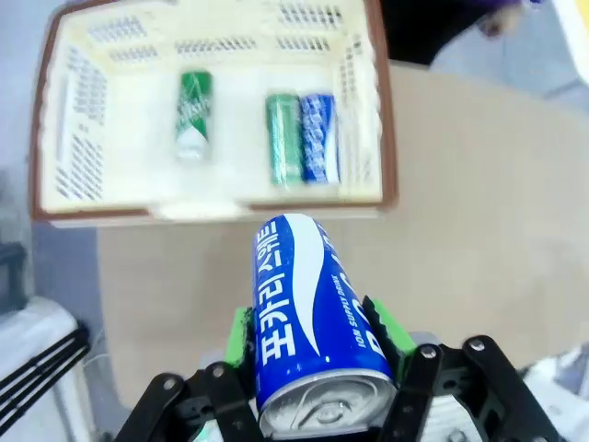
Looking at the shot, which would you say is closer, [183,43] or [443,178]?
[183,43]

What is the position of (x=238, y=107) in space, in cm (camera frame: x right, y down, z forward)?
(-9.0, -18.4, 49.0)

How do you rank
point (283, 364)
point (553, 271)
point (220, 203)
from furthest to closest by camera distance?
point (553, 271), point (220, 203), point (283, 364)

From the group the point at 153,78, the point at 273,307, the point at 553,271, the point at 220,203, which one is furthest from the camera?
the point at 553,271

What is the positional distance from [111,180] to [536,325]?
0.879m

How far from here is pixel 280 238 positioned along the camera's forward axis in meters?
0.190

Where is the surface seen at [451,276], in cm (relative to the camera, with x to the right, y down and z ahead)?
(27.5, 9.0, 54.7)

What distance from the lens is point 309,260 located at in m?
0.164

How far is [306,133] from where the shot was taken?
0.462m

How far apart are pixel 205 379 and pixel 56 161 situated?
0.344 metres

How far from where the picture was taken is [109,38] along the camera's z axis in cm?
35.0

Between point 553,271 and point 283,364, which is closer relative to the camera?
point 283,364

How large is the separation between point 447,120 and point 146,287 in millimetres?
584

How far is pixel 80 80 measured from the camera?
0.350m

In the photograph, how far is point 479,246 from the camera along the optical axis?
0.552 metres

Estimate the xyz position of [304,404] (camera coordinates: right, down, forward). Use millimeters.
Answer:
(3, 61, 104)

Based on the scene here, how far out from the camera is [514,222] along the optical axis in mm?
561

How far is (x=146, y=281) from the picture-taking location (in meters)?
0.484

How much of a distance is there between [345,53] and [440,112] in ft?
0.732

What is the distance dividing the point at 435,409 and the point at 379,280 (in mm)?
466

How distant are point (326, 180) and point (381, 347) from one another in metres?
0.350

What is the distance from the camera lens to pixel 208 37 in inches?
15.65

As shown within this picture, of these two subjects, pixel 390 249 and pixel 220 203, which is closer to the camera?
pixel 220 203
